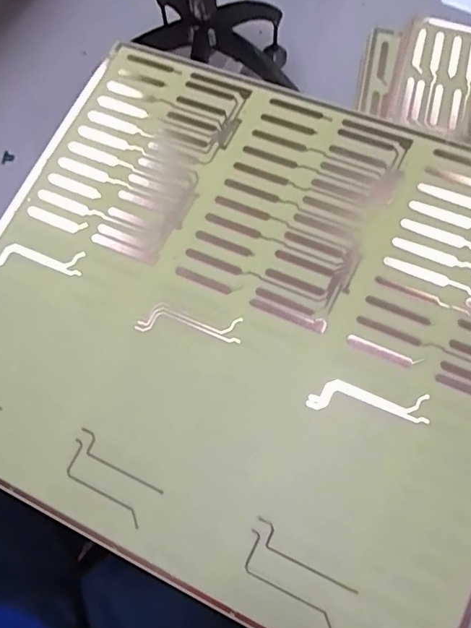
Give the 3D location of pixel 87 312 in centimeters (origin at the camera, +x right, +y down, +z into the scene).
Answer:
(-12.9, 0.3, 41.5)

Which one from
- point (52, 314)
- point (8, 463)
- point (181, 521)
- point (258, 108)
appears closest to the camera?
point (181, 521)

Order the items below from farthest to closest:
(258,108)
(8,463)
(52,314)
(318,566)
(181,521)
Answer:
1. (258,108)
2. (52,314)
3. (8,463)
4. (181,521)
5. (318,566)

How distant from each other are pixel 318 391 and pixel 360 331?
0.060 m

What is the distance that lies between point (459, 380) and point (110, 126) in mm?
403

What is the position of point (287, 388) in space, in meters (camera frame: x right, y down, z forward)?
(0.041, 0.062, 0.360)

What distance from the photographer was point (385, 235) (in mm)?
401

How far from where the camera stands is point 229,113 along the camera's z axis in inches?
18.89

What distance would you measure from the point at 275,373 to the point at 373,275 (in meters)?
0.115

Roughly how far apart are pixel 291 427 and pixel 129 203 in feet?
0.839

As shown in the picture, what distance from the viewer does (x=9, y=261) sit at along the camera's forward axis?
44.7cm

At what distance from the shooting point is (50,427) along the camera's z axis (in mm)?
376

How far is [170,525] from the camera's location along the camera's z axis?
33.2cm

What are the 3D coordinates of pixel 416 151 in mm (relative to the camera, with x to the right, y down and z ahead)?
(160, -137, 432)

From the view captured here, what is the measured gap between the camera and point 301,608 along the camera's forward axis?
0.288m

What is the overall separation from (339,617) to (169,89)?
0.498m

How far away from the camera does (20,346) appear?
1.349ft

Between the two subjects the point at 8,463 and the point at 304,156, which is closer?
the point at 8,463

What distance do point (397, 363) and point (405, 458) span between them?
0.074m

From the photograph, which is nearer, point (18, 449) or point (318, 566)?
point (318, 566)

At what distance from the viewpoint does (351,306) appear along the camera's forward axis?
1.242 ft

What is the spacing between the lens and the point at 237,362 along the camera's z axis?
0.371 metres

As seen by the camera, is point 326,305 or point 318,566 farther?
point 326,305
